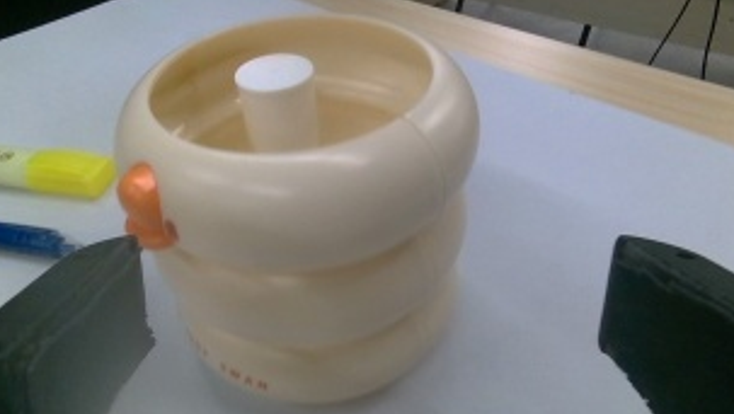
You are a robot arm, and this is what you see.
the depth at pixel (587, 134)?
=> That's 287 mm.
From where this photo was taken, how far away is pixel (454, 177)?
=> 132 mm or so.
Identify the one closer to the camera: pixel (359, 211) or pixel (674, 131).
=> Pixel (359, 211) is closest.
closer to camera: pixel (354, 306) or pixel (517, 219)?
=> That's pixel (354, 306).
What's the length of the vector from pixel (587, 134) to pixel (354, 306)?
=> Somewhere around 200 mm.
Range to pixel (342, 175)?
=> Depth: 117 mm.
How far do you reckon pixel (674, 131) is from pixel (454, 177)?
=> Roughly 210 mm in a straight line.
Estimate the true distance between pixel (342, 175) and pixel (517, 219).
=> They're about 143 mm apart.
